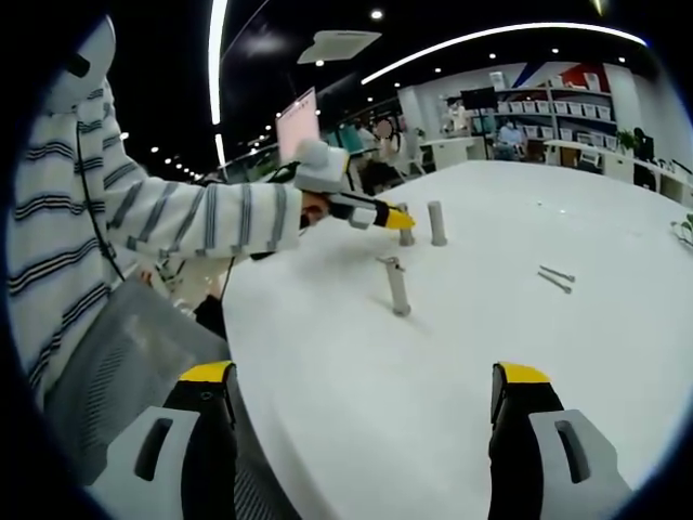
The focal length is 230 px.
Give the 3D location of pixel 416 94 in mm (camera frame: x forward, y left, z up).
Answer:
(4677, -1532, 4458)

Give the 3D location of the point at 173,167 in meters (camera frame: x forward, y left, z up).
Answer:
(4.020, 4.658, 2.468)

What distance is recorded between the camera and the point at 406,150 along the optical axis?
2374 mm

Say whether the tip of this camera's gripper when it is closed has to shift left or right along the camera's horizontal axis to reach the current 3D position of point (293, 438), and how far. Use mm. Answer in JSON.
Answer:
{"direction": "left", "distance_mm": 54}

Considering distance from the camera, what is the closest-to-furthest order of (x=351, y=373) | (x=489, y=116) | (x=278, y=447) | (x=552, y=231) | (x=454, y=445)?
(x=454, y=445) → (x=278, y=447) → (x=351, y=373) → (x=552, y=231) → (x=489, y=116)

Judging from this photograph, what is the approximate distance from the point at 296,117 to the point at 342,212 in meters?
0.65

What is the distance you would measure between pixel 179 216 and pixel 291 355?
0.23m

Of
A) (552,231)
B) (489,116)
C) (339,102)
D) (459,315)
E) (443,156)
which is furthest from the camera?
(489,116)

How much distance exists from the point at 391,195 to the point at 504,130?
419.2 cm

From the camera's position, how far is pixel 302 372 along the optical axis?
19.8 cm

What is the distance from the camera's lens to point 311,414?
156 mm

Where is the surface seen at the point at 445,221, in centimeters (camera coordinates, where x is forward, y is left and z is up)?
(40.7, -16.6, 8.2)

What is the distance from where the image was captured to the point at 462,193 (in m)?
0.53

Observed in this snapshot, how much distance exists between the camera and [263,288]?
0.37m

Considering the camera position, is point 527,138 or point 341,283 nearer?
point 341,283

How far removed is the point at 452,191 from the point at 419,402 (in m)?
0.56

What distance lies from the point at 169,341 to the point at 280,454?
174mm

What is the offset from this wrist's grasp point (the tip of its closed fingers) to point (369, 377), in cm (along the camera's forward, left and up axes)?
(5.2, -0.6, -3.3)

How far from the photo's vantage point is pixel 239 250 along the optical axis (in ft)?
0.94

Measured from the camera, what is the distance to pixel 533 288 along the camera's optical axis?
0.649 feet

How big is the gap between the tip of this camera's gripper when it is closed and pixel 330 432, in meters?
0.07

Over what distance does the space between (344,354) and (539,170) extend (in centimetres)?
91.5

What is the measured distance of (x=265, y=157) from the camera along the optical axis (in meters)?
4.81

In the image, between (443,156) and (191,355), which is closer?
(191,355)

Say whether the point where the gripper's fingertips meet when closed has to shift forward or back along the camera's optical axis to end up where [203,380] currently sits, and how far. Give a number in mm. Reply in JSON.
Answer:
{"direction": "back", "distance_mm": 26}

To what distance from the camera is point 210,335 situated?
0.26m

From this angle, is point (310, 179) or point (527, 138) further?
point (527, 138)
